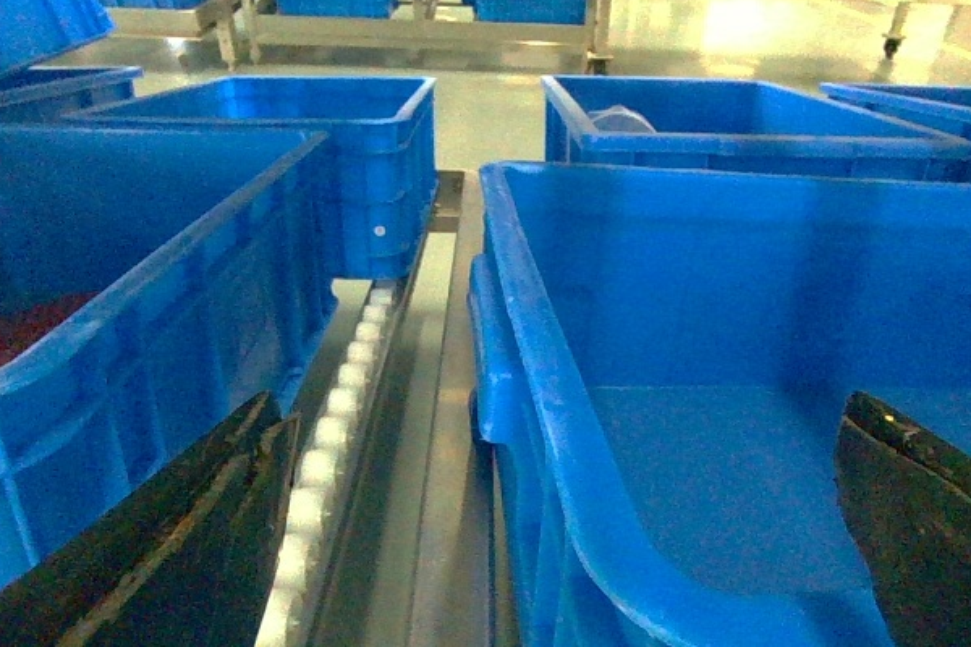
Operator: Exercise: find the lateral displacement from the fingertips to the roller track at (340, 437).
Robot: 12.5 cm to the left
Operator: How far would the fingers have to move in a straight line to touch the box at (688, 406)?
Robot: 38.0 cm
Operator: in my own camera frame should I move up or down so I'm pointing straight at the roller track at (340, 437)
Robot: down
